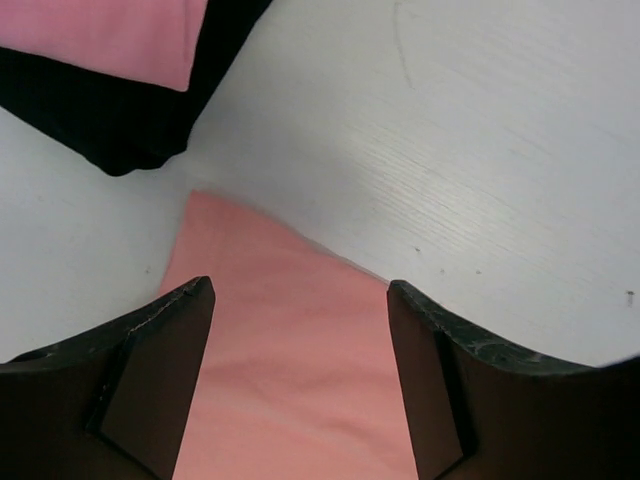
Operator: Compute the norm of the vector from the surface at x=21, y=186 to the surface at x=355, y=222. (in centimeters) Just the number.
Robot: 18.1
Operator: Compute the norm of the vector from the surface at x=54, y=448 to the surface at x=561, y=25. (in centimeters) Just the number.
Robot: 25.1
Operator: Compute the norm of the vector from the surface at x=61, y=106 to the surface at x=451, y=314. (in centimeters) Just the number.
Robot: 17.7
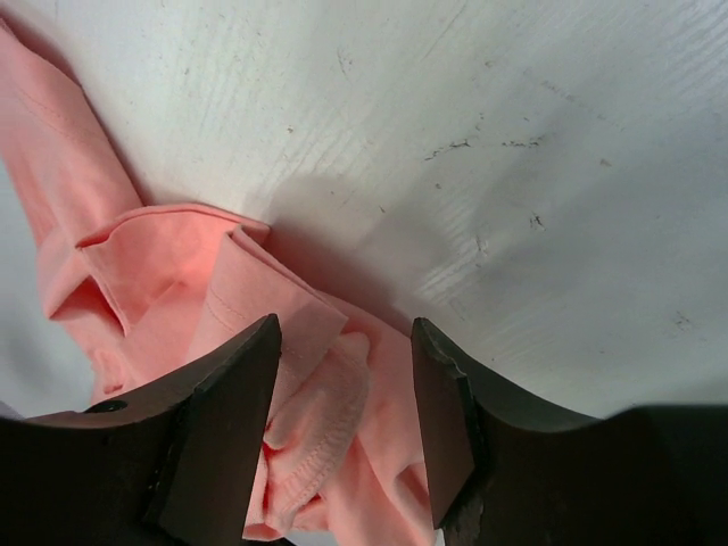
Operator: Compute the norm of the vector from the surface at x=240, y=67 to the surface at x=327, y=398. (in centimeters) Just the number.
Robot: 11.8
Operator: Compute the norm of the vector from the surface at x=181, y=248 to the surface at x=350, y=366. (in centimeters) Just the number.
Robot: 11.5
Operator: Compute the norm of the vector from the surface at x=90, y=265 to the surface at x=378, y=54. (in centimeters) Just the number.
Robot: 16.0
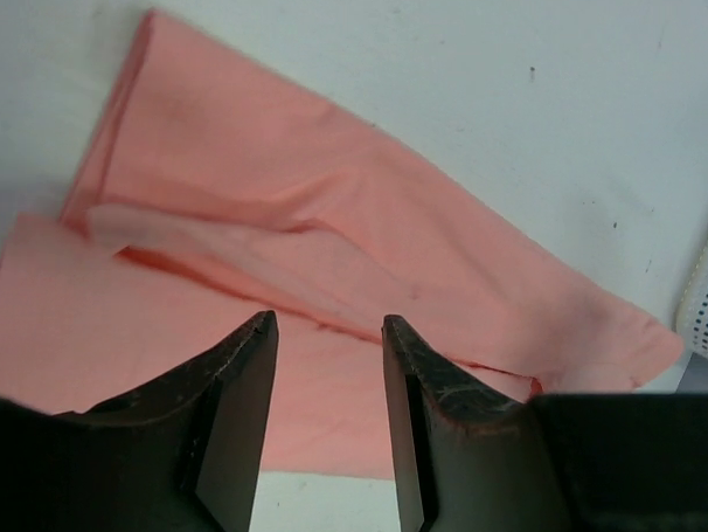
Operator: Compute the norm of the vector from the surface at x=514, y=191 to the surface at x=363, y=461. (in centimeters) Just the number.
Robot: 23.2
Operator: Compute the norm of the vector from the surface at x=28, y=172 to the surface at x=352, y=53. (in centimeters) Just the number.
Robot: 16.2
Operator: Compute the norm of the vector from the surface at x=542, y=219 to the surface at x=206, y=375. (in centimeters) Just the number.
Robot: 35.0
